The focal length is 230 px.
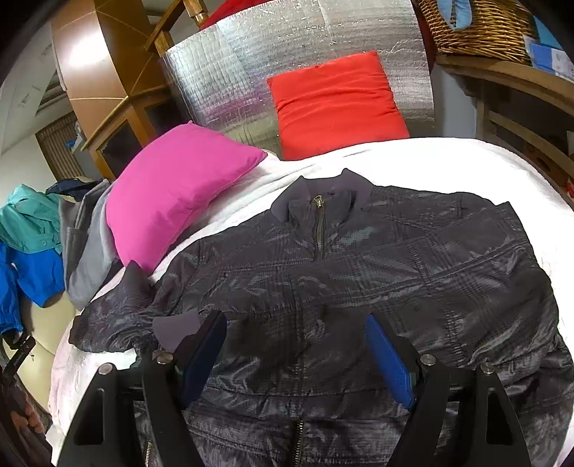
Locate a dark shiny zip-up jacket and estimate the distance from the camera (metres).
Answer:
(362, 272), 0.227 metres

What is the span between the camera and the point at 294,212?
345mm

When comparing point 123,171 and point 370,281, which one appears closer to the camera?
point 370,281

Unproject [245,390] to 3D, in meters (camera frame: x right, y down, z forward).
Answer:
(-0.033, 0.121, 0.141)

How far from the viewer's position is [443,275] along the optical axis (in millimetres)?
183

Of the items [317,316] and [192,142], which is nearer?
[317,316]

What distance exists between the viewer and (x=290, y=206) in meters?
0.363

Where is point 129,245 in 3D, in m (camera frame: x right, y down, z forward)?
(-0.330, 0.018, 0.389)

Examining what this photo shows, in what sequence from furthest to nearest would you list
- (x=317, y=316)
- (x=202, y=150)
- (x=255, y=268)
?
(x=202, y=150)
(x=255, y=268)
(x=317, y=316)

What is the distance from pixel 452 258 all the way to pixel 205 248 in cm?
36.2

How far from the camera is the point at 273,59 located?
25.29 inches

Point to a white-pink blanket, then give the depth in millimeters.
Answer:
[417,158], 405 millimeters

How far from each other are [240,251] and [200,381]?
268 millimetres

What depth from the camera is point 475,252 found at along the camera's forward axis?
6.42 inches

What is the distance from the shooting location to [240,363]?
0.159 m

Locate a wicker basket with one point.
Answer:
(483, 26)

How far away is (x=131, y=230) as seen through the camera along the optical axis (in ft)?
1.292

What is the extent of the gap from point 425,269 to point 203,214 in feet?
1.367

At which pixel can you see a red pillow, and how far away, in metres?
(336, 103), 0.590 metres

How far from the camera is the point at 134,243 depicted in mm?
386

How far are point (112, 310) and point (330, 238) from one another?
1.389 feet
